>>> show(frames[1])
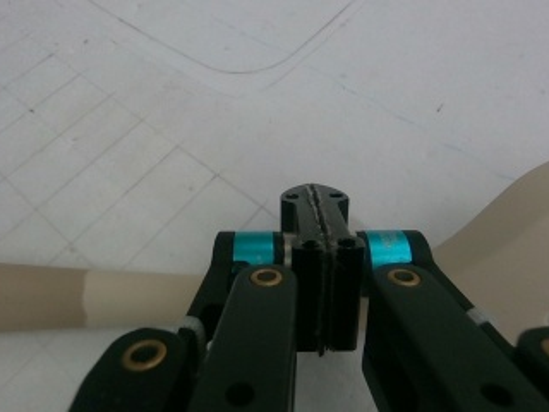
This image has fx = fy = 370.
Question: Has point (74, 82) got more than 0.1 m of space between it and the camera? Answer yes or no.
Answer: Yes.

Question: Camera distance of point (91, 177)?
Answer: 0.13 m.

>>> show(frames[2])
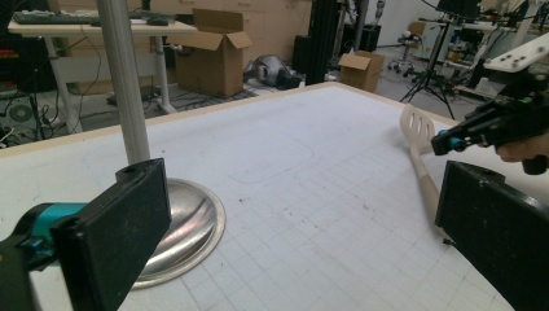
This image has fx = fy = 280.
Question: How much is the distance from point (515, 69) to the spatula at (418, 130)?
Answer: 0.16 m.

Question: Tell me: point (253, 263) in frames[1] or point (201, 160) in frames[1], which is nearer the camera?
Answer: Point (253, 263) in frames[1].

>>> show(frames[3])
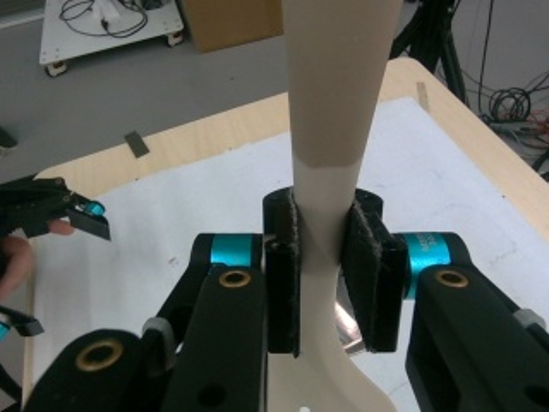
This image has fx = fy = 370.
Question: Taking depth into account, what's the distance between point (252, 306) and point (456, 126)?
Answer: 0.52 m.

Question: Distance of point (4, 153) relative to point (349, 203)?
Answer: 1.82 m.

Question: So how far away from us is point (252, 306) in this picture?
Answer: 0.06 m.

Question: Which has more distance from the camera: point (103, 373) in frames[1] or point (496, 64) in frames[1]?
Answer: Point (496, 64) in frames[1].

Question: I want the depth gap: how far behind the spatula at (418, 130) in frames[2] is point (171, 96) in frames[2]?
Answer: 1.86 m.

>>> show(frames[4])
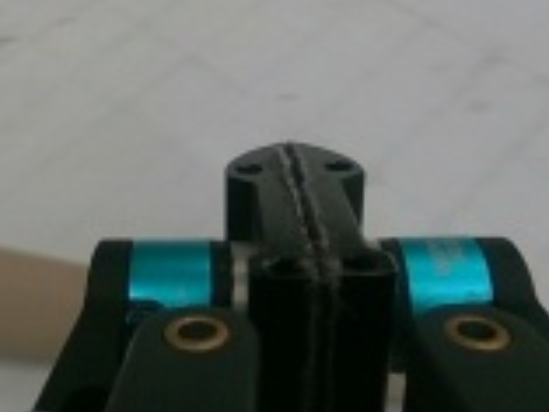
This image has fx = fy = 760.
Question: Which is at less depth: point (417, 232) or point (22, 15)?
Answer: Point (417, 232).

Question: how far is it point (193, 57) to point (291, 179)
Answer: 0.11 m.

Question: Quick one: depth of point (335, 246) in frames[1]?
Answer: 0.07 m.

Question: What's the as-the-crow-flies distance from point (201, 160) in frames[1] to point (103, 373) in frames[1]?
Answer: 0.09 m.

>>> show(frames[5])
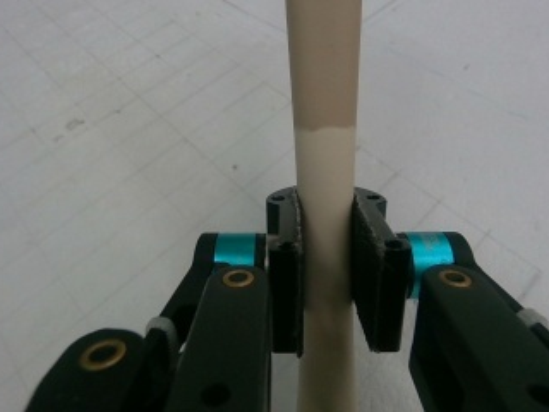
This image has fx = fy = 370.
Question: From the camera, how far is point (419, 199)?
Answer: 0.14 m.

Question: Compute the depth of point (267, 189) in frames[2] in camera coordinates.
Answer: 0.35 m.

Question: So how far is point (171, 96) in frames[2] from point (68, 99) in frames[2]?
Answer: 0.78 m.

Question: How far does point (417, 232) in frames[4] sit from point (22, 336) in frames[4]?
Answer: 0.08 m.

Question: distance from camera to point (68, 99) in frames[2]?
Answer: 1.66 m.

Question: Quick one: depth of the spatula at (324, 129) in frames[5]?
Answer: 0.08 m.

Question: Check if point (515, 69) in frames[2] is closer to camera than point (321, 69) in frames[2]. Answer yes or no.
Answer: Yes.

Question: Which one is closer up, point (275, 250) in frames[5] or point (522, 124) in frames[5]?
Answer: Point (275, 250) in frames[5].

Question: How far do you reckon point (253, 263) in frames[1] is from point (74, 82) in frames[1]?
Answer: 0.12 m.

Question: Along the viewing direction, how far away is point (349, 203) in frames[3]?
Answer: 0.09 m.

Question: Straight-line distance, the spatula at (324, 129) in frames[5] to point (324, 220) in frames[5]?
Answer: 0.02 m.

